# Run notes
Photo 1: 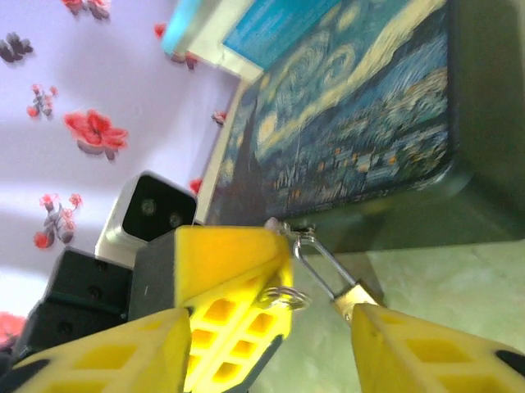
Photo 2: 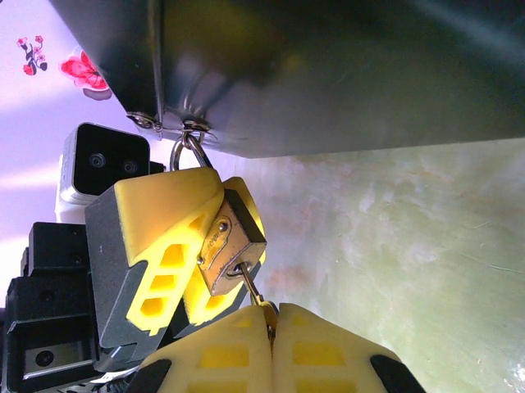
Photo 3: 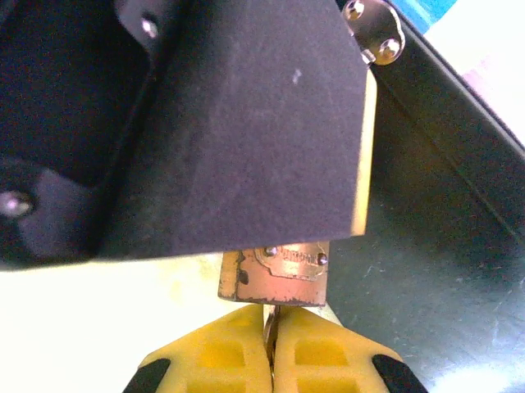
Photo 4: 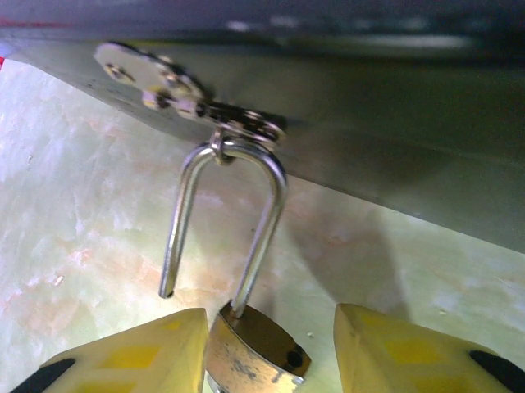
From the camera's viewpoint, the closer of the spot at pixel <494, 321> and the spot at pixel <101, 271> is the spot at pixel <494, 321>.
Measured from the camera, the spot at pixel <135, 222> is 167 mm away.
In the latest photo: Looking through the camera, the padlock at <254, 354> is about 88 mm away.
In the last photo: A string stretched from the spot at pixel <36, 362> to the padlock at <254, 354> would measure 171 mm.
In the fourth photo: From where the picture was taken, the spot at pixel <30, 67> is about 320 mm away.
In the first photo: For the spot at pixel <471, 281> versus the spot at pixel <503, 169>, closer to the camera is the spot at pixel <503, 169>.
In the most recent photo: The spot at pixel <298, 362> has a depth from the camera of 88 mm.
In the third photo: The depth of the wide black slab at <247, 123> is 37 mm.
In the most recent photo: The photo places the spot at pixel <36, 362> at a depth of 185 mm.
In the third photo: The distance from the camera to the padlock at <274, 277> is 68 mm.
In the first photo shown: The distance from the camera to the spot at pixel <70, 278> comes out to 132 mm.
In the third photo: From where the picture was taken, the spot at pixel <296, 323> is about 78 mm away.
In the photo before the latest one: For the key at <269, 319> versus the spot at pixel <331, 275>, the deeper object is the spot at pixel <331, 275>.
